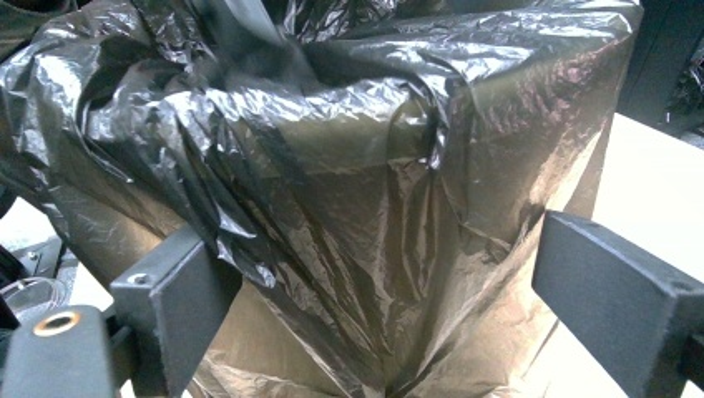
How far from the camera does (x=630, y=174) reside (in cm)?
34.5

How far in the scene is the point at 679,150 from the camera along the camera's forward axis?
36.8cm

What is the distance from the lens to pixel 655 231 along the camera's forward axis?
29.1 centimetres

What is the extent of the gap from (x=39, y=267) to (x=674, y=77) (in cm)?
227.9

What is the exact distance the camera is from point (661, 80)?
1246mm

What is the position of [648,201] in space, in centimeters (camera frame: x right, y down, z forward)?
(26.3, 0.2, 31.7)

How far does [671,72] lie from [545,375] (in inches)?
58.90

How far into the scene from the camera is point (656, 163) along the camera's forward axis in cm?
35.6

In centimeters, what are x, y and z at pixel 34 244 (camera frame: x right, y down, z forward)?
(-120.0, 17.4, 135.4)

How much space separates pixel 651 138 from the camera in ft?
1.271

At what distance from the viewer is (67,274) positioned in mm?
1226

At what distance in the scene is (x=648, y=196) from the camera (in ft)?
1.055

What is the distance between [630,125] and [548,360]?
0.328 meters

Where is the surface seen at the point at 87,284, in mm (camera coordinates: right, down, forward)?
(-225, 73, 305)

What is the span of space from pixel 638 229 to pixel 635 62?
1.343 metres

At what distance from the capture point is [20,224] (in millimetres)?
1461
